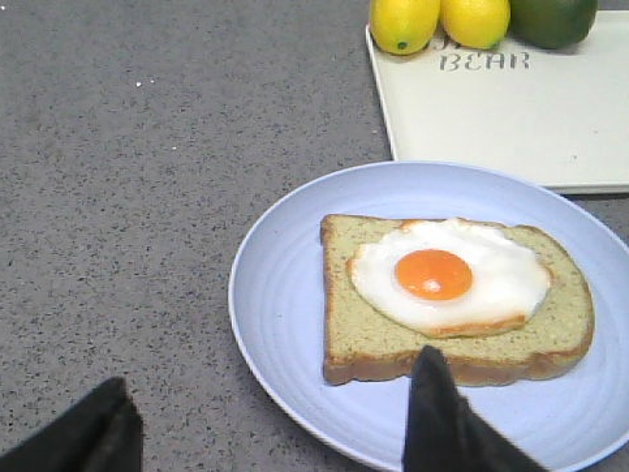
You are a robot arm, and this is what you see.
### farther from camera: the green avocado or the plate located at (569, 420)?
The green avocado lies farther out.

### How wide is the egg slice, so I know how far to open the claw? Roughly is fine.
I'd say 11 cm.

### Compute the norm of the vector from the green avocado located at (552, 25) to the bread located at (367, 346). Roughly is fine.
About 39 cm apart.

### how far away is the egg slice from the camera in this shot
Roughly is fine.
Approximately 34 cm.

